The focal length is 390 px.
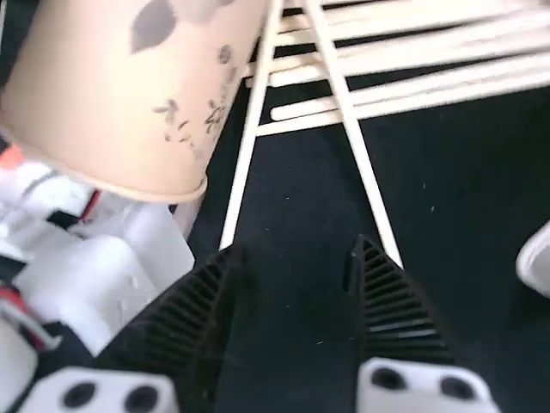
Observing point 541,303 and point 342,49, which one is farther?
point 541,303

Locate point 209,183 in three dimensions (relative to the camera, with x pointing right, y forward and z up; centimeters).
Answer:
(-2.9, 18.4, 0.8)

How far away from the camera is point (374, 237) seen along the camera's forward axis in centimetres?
20.3

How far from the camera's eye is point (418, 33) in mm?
161

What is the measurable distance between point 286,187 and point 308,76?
52mm

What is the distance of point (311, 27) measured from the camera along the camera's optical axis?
15.7cm

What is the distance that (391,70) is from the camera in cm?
16.7

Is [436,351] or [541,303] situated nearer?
[436,351]

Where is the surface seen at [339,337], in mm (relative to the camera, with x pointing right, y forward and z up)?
(41, 233, -81)

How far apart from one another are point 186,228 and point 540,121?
0.175 meters

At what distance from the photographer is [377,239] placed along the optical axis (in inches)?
8.02

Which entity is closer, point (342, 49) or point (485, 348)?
point (342, 49)

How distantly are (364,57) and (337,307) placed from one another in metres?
0.134

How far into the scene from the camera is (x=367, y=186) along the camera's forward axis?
0.608 ft

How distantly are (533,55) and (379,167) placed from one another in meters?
0.079

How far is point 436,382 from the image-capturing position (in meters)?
0.077

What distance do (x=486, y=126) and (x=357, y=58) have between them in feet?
0.231

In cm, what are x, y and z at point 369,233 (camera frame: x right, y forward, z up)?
(5.1, 20.2, -1.7)

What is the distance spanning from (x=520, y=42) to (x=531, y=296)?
0.480 feet

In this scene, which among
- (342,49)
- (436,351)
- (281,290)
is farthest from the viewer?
(281,290)

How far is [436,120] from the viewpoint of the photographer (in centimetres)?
17.8

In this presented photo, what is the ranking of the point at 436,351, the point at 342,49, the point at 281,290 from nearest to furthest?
the point at 436,351
the point at 342,49
the point at 281,290

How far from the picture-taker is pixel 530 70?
6.72 inches
